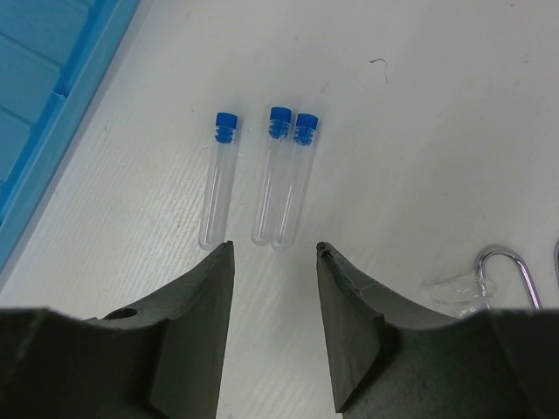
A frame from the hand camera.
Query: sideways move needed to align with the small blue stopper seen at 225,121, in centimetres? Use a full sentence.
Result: The horizontal offset in the image from the tool tip to the small blue stopper seen at 225,121 is 3.0 centimetres to the left.
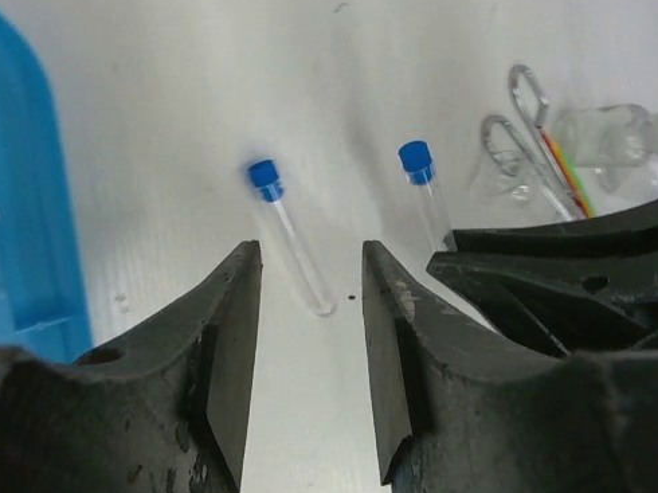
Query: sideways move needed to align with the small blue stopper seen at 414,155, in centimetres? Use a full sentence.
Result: The horizontal offset in the image from the tool tip to the small blue stopper seen at 414,155 is 4.4 centimetres to the right.
